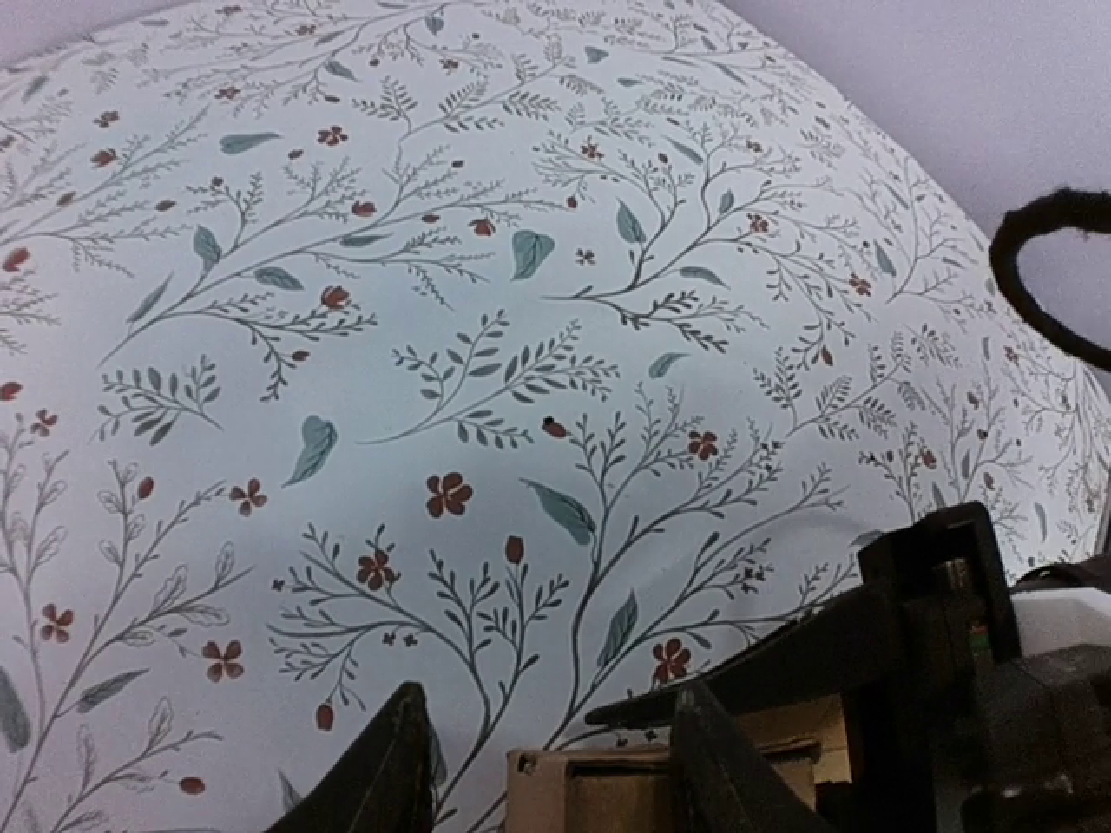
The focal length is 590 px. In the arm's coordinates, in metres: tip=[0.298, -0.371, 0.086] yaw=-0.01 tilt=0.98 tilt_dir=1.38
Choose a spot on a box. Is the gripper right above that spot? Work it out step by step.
Box: pixel (577, 790)
Where the gripper would land: (478, 715)
Error right in the image ≈ 0.006 m
Error up in the image ≈ -0.014 m
Image right, in the arm's axes = (cos(yaw), sin(yaw)) = (cos(-0.01), sin(-0.01)) = (1.000, -0.010)
Image up, in the arm's axes = (-sin(yaw), cos(yaw)) = (0.010, 1.000)
Move = error right · image right + error up · image up = 0.006 · (1.000, -0.010) + (-0.014) · (0.010, 1.000) = (0.006, -0.014) m
New position = tip + move = (0.298, -0.371) + (0.006, -0.014) = (0.304, -0.385) m
Distance to move = √(0.006² + (-0.014)²) = 0.015 m
Lined up (within 0.02 m)? 0.015 < 0.02, so yes
